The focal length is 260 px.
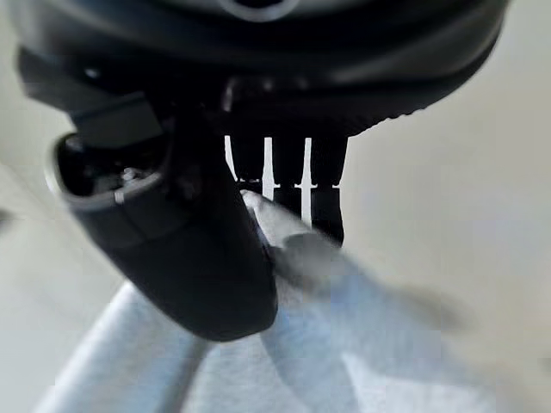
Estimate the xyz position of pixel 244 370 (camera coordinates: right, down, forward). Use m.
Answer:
(-0.010, 0.052, 0.088)

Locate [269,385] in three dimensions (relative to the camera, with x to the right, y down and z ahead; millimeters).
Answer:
(-2, 56, 86)

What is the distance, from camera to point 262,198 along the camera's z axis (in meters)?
0.12

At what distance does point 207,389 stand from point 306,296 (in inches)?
1.72

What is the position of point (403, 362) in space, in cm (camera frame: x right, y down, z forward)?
(3.6, 4.1, 7.3)

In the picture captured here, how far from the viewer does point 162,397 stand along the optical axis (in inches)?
3.12

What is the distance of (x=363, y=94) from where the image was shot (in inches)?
2.41

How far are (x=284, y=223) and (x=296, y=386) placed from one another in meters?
0.06

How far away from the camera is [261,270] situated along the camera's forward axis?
0.08 metres

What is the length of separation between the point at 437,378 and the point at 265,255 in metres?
0.06

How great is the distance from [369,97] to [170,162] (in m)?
0.05

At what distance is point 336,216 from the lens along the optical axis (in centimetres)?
14.0

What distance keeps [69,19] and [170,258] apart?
0.05 m

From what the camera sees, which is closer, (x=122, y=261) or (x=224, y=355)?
(x=122, y=261)

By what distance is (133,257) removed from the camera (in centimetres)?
6.0

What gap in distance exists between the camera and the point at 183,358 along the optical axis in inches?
3.30

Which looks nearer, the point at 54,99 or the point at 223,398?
the point at 54,99

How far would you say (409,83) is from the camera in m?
0.06

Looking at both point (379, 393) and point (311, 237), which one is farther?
point (311, 237)

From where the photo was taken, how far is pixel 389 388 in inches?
2.79

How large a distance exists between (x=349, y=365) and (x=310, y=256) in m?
0.04
